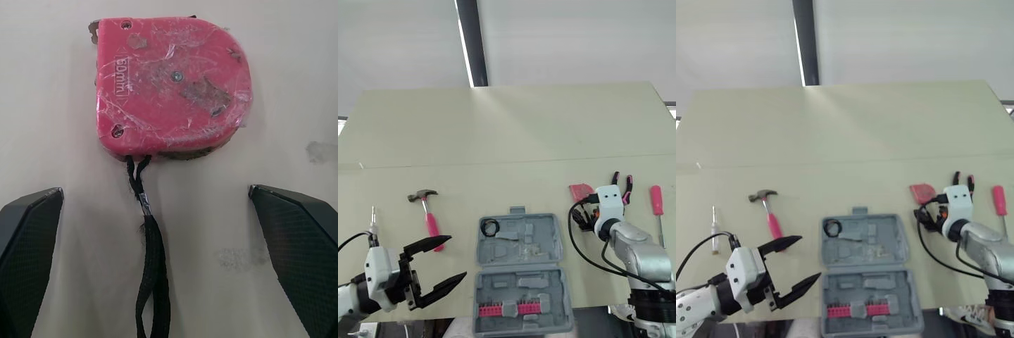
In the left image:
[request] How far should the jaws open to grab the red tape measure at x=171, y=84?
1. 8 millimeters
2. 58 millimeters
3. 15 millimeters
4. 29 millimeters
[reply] 2. 58 millimeters
